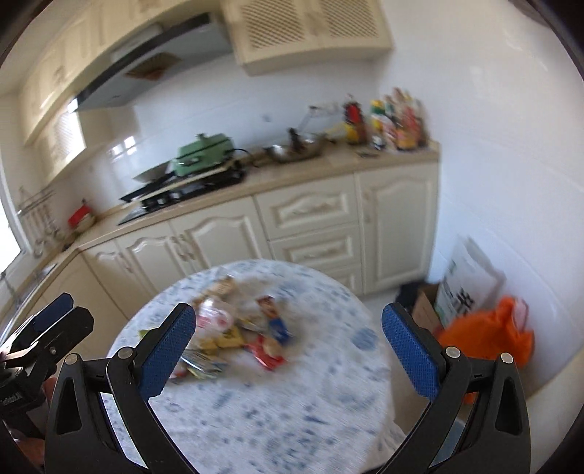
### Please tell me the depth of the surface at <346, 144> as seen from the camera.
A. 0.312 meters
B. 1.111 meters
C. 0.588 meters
B

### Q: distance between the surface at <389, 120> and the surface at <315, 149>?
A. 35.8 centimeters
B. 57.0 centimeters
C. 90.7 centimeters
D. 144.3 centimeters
A

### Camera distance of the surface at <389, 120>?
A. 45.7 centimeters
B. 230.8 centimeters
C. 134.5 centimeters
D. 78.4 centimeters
D

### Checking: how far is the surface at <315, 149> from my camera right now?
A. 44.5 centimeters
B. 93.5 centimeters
B

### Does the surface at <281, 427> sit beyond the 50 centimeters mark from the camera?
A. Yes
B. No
B

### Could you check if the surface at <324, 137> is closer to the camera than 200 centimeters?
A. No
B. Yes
B

